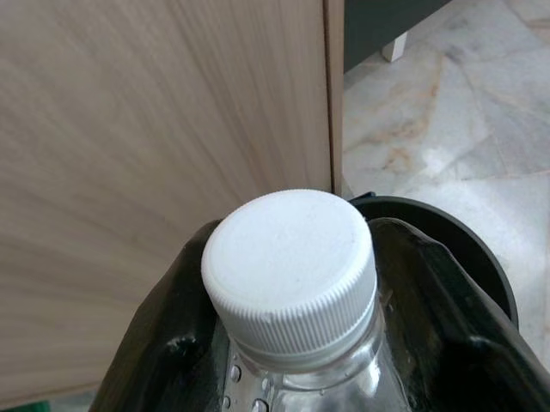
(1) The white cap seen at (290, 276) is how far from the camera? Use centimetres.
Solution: 5.9 cm
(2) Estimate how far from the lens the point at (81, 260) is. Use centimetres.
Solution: 35.1 cm
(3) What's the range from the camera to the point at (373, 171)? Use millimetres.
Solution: 825 mm
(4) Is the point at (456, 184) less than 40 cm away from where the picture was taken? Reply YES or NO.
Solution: NO
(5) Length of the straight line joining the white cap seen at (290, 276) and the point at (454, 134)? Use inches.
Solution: 34.3 in
